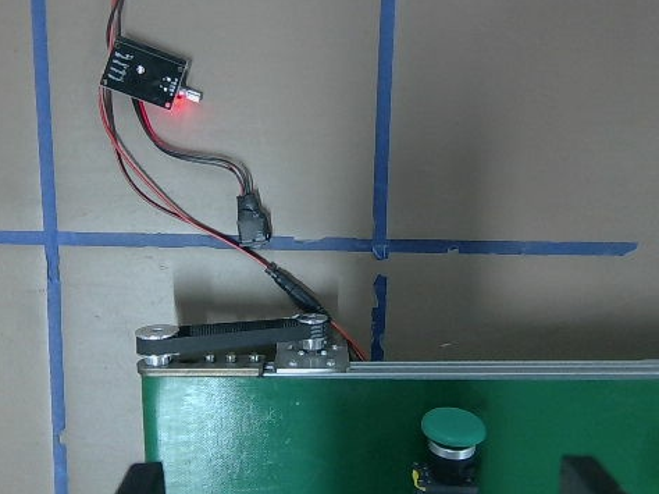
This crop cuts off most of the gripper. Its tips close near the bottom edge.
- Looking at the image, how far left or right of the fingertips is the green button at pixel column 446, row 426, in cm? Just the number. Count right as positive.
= 7.3
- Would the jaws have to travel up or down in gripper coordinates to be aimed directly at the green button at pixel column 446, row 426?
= down
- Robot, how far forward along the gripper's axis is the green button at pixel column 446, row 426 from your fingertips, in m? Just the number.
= 0.236
